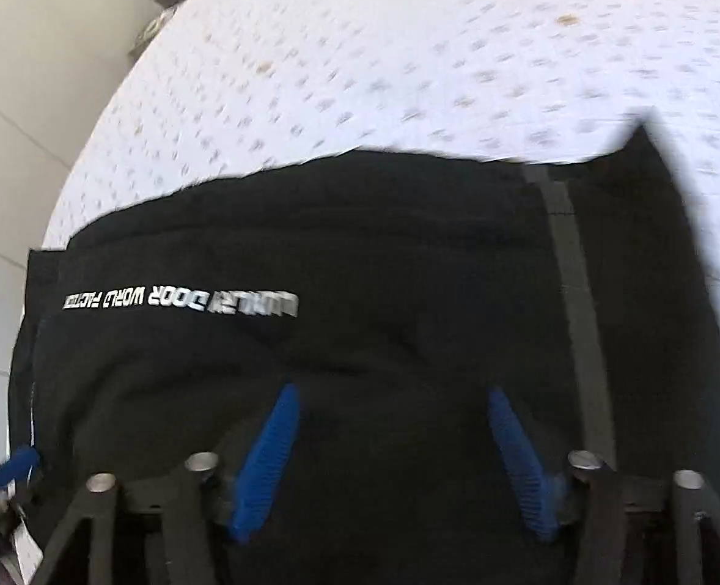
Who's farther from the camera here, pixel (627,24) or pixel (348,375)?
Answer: pixel (627,24)
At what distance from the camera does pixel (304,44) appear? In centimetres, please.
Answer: about 32.1cm
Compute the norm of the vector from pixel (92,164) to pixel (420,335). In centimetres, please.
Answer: about 54.8cm
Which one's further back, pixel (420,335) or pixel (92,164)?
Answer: pixel (92,164)
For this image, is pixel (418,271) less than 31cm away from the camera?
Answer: yes
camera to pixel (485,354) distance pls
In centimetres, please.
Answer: about 15.2cm
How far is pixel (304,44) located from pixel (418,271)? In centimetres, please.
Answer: about 30.0cm
